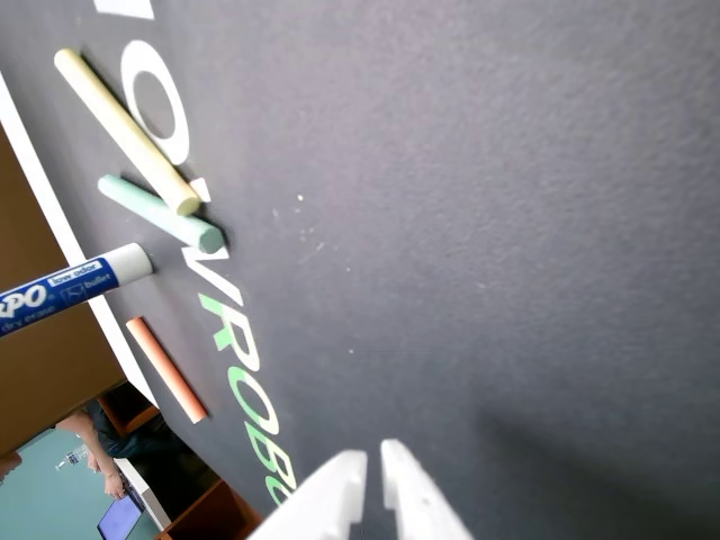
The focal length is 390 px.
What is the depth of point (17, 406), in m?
0.442
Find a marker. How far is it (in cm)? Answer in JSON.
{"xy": [74, 287], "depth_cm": 18.2}
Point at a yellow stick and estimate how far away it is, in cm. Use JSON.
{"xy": [124, 128], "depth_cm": 13.9}
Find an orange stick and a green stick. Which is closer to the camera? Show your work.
Orange stick: pixel (168, 369), depth ~ 26.1 cm
Green stick: pixel (159, 212), depth ~ 15.0 cm
Comparison: 15.0 < 26.1
Closer: green stick
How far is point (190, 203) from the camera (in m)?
0.136
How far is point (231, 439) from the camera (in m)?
0.254
